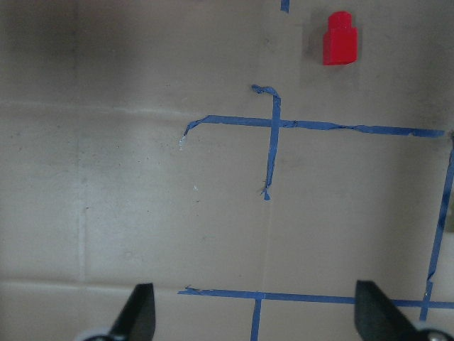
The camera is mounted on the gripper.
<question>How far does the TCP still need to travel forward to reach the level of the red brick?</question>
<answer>0.242 m</answer>
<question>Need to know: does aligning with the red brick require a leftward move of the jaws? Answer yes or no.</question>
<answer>no</answer>
